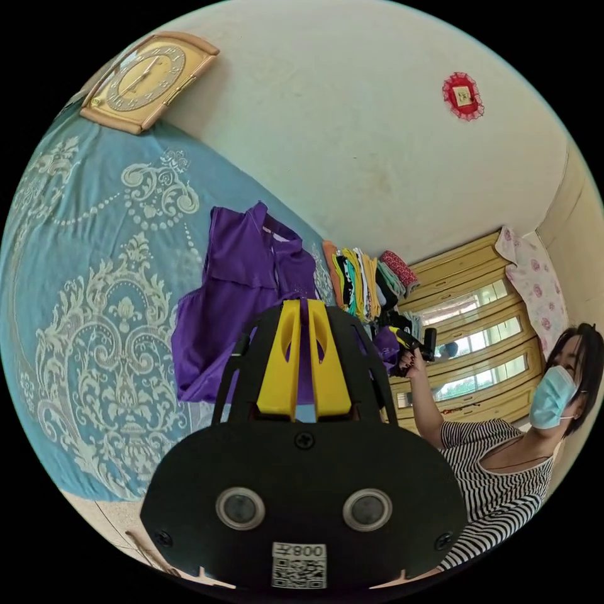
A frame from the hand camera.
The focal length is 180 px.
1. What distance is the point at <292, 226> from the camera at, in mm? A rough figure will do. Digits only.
704
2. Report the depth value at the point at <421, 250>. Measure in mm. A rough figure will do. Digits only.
1252
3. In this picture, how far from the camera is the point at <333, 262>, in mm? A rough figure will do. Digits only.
858
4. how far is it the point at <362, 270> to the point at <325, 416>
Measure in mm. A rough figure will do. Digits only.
812
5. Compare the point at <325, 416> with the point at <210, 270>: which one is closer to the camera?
point at <325, 416>
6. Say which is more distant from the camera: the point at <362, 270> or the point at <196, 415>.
point at <362, 270>
